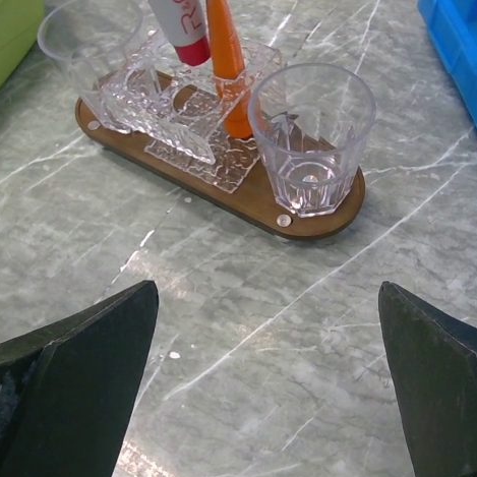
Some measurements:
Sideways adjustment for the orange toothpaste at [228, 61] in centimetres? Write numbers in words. left three centimetres
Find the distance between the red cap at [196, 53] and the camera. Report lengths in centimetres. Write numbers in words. twenty-nine centimetres
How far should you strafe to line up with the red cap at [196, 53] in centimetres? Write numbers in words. left six centimetres
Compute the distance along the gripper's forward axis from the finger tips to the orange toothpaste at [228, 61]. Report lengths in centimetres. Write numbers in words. twenty centimetres
